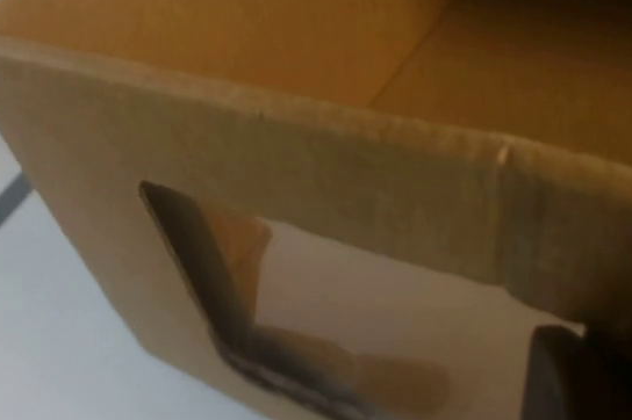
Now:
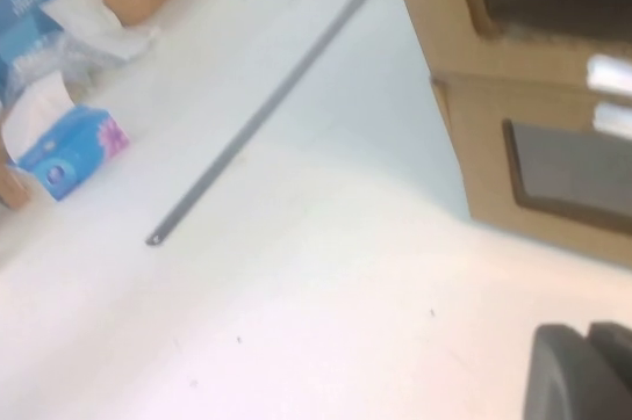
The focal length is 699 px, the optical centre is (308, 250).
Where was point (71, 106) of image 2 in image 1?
out of view
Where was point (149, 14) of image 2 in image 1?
out of view
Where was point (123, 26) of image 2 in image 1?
out of view
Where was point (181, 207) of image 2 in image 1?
out of view
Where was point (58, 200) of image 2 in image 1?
out of view
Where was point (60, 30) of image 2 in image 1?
out of view
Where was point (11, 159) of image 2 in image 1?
out of view
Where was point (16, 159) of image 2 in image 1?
out of view
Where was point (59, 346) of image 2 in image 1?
out of view
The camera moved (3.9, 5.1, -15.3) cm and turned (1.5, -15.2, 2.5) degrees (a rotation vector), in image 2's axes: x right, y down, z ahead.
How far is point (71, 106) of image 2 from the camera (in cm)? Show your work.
In image 1: out of view, so can't triangulate
Depth ≈ 100.6 cm
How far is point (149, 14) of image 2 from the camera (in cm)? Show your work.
In image 1: out of view, so can't triangulate
Depth ≈ 141.4 cm
